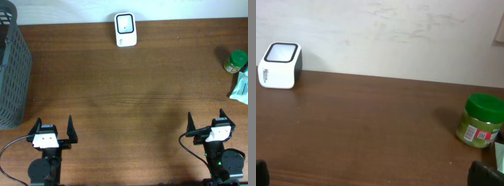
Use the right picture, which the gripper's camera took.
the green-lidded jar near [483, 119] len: 10.0 cm.
